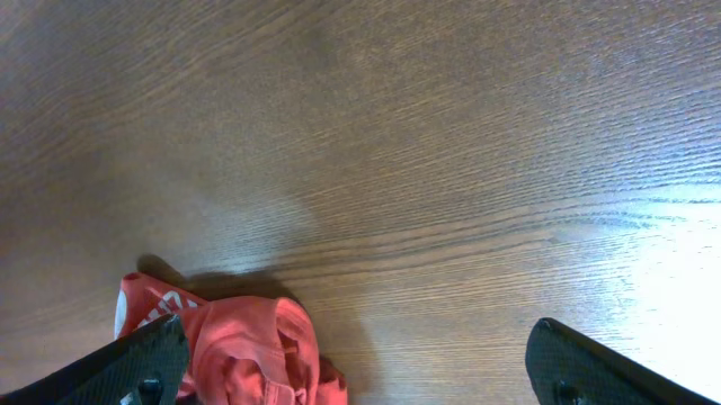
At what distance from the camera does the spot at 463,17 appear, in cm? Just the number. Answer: 19
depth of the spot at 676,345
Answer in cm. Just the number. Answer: 22
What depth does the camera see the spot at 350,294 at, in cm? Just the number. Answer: 28
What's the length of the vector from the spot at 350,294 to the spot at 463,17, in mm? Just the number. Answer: 203
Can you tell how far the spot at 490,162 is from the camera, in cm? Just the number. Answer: 22
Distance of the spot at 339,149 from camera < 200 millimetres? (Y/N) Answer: N
